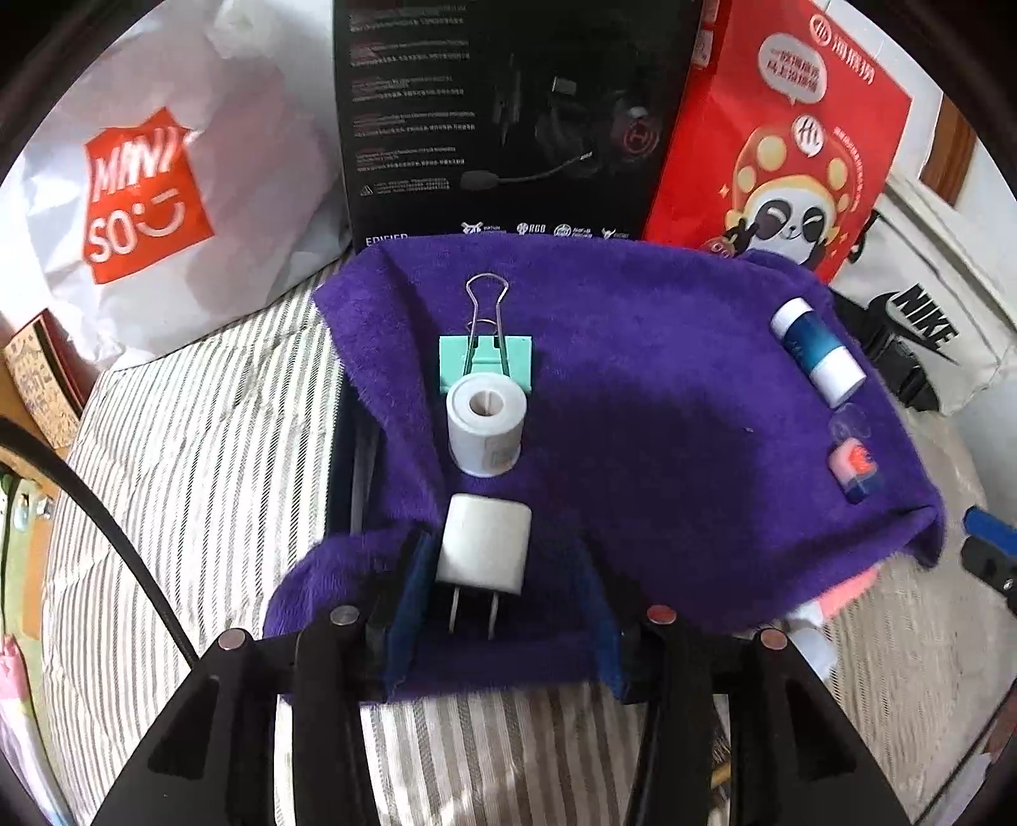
Query: how long the white tape roll at (485, 405) is?
Result: around 4.0 cm
Query: Distance of the red panda bag at (796, 196) relative to the purple towel at (675, 434)?
Result: around 23.2 cm
Query: Determine the physical width of the white tape roll at (485, 405).
Result: around 2.6 cm
